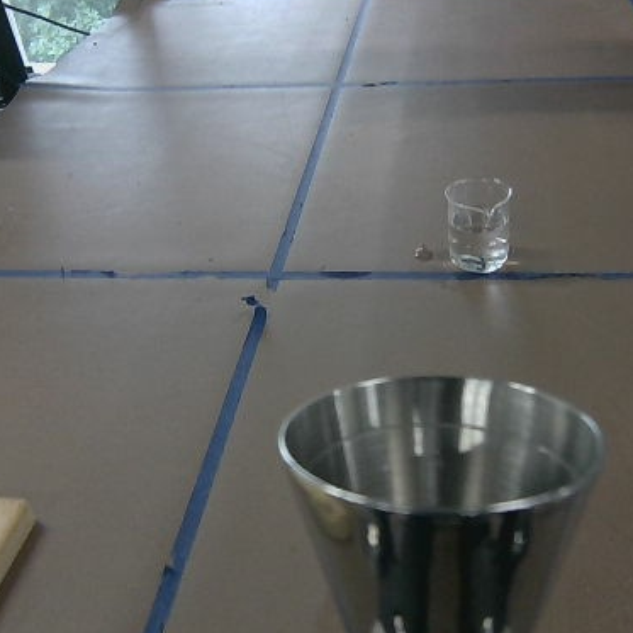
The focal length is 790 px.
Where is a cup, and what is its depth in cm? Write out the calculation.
Location: (486, 236)
Edge pixels: (448, 225), (508, 225)
Apparent size = 508 - 448 = 60 px
Actual size ≈ 4.5 cm
Distance = focal length × actual size / apparent size = 790 × 4.5 / 60 = 59.2 cm
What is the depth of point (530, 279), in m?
0.60
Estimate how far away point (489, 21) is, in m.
1.12
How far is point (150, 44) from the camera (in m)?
1.11
